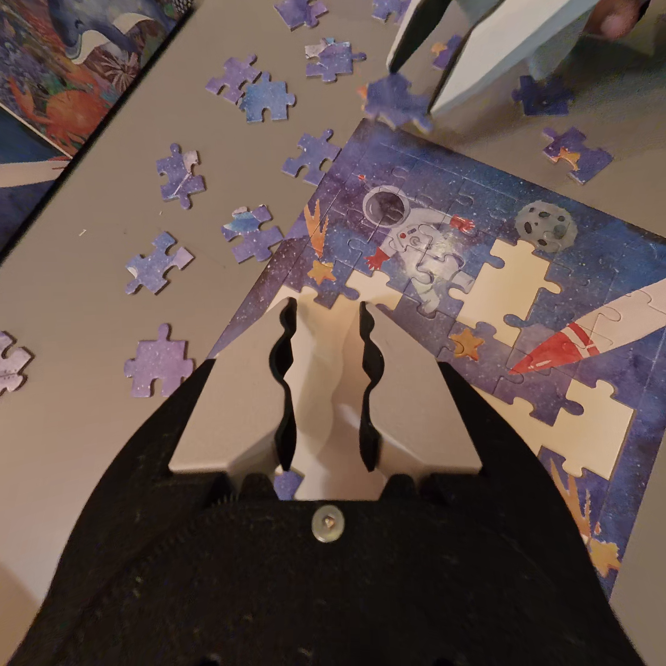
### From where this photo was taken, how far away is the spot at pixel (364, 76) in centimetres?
18.9 cm

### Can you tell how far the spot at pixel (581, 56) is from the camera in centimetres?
18.3 cm

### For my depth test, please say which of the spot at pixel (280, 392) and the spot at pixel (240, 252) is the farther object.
the spot at pixel (240, 252)

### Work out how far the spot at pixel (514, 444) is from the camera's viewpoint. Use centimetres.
6.8 cm

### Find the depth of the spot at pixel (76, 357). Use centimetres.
15.7 cm

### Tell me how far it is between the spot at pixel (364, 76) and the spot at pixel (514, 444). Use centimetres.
23.6 cm

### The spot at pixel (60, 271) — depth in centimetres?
16.9 cm

